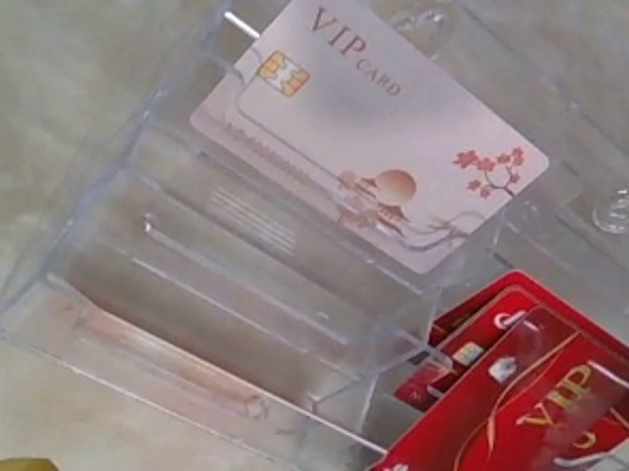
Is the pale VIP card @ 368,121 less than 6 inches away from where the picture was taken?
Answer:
no
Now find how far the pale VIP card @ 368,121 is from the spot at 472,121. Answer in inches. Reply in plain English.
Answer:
They're about 1.1 inches apart.
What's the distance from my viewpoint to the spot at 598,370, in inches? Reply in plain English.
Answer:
I'd say 9.9 inches.
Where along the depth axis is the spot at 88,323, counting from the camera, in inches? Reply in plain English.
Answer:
9.5 inches.
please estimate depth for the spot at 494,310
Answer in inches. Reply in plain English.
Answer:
Roughly 9.7 inches from the viewpoint.
